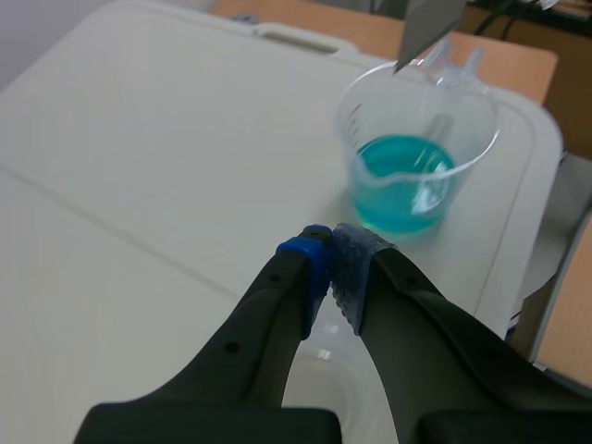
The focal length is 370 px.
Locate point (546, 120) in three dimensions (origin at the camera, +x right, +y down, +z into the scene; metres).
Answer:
(0.214, -0.094, 0.311)

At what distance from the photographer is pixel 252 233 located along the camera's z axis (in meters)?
0.30

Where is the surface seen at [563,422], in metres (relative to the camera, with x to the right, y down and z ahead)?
(0.035, 0.026, 0.048)

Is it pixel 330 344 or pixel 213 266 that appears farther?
pixel 213 266

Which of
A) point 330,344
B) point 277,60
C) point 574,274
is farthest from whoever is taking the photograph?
point 574,274

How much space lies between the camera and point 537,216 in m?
0.27

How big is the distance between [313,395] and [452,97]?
0.22 meters

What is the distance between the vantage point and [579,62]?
71.6 centimetres

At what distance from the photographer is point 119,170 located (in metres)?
0.34

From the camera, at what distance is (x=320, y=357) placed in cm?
24.3

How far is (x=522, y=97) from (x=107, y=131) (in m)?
0.40

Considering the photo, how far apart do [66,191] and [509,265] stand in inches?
15.06

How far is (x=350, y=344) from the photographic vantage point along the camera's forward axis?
0.804 ft

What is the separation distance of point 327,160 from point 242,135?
8.8 centimetres

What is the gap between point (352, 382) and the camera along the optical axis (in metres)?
0.23

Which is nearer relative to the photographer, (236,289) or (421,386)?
(421,386)

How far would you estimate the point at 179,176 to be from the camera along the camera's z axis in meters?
0.33

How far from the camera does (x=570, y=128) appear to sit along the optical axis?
82.8 centimetres

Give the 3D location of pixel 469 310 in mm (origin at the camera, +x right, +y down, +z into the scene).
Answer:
(116, 55, 246)

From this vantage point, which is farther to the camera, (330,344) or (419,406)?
(330,344)

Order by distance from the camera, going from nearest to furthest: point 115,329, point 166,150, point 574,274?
point 115,329
point 166,150
point 574,274

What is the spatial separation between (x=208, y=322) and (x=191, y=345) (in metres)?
0.02

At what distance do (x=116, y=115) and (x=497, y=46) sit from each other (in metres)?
0.63
